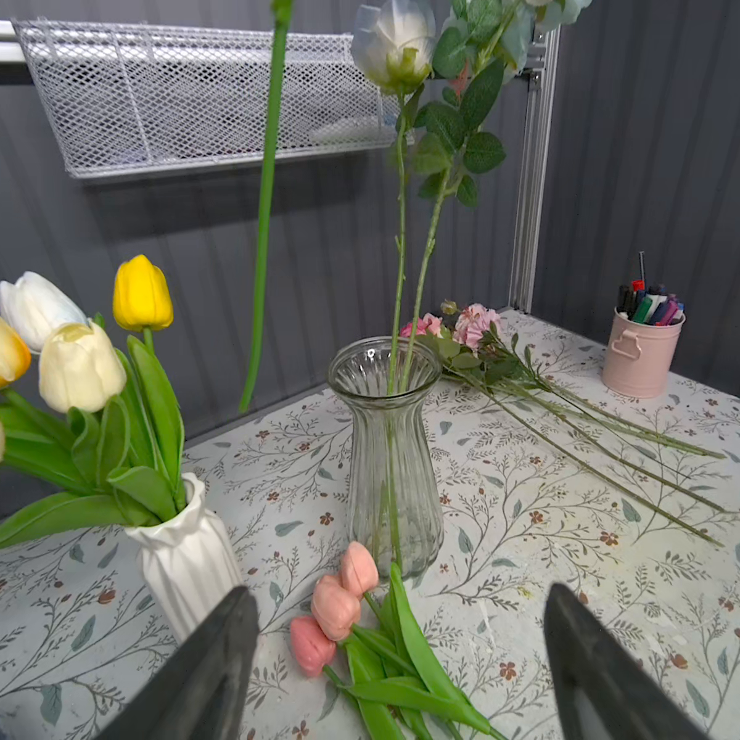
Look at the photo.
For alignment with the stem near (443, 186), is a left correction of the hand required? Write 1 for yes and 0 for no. 0
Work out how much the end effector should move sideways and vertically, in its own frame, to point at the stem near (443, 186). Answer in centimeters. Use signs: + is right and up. +4.1, +5.8
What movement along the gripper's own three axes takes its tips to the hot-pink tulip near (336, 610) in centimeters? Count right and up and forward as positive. -4.8, -22.5, +15.4
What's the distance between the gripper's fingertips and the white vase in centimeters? 24.2
